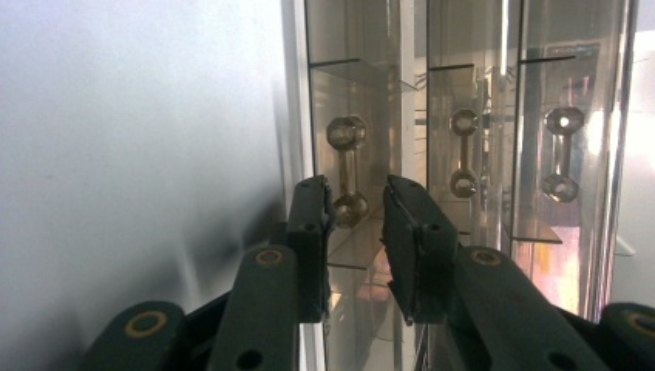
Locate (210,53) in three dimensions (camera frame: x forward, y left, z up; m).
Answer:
(0.086, 0.030, 0.034)

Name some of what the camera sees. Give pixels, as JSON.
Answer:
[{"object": "brass dumbbell-shaped handle", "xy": [348, 169]}]

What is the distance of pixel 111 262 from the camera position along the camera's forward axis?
6.6cm

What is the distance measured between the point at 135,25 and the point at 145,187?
1.29 inches

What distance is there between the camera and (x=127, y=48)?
6.5 cm

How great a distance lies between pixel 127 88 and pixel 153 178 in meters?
0.019

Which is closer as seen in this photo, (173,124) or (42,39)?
(42,39)

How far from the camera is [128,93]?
66 millimetres

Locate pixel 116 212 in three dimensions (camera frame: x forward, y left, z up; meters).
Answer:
(0.066, 0.042, -0.005)

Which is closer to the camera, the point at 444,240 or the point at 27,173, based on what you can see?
the point at 27,173

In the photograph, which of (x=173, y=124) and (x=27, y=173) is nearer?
(x=27, y=173)

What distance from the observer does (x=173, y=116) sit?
77 millimetres

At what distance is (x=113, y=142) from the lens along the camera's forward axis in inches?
2.53

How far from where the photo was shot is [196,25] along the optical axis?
0.081 metres

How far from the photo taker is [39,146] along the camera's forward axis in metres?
0.053

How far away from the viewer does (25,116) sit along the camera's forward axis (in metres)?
0.051

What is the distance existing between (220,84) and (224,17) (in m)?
0.018
